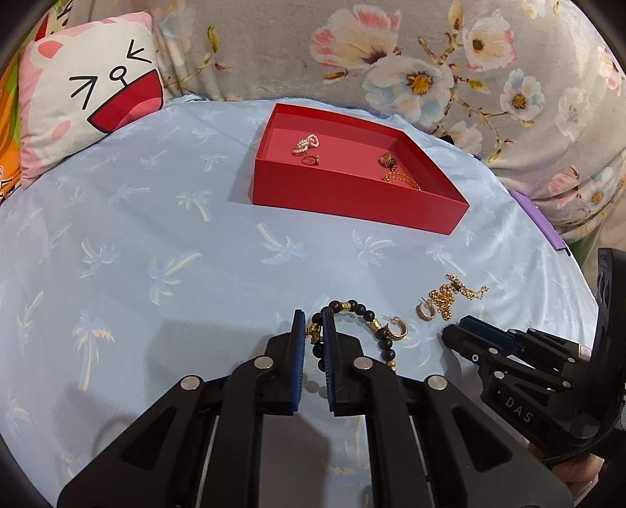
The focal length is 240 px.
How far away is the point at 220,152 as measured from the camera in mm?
288

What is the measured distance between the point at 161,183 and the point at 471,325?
32.9 centimetres

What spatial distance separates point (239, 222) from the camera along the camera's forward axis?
0.669ft

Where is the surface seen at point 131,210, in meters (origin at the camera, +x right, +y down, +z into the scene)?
(-0.177, -0.042, 0.182)

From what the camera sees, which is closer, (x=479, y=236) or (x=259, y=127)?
(x=479, y=236)

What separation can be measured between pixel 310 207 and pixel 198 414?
0.665ft

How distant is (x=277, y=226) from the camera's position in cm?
21.0

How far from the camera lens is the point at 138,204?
19.0 cm

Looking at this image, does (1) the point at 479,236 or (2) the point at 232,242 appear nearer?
(2) the point at 232,242

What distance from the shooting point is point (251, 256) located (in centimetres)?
18.0

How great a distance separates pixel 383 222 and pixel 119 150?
396 mm

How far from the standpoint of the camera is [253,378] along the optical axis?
2.55 inches

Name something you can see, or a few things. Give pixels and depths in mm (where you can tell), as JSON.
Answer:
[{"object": "cat-face pillow", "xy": [90, 90]}, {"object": "floral blanket", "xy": [430, 59]}, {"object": "red tray", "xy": [352, 199], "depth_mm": 226}, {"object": "dark bead bracelet", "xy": [362, 313]}]

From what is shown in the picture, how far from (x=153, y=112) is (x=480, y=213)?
2.106ft

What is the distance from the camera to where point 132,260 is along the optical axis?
0.148 meters

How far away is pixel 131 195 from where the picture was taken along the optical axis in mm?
196

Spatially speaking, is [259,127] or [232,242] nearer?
[232,242]

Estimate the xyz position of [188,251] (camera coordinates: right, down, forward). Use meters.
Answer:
(-0.096, -0.002, 0.169)
